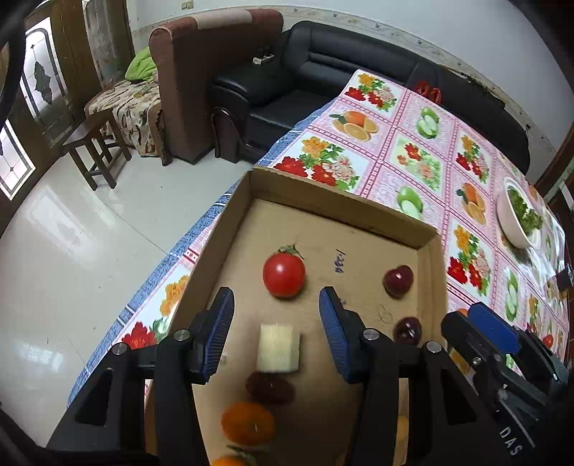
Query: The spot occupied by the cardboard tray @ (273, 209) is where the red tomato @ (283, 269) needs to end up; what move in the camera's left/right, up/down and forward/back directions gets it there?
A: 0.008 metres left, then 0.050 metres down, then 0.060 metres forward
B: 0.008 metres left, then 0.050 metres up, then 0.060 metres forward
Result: B
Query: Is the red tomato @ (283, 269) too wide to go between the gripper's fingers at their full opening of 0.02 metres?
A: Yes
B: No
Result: A
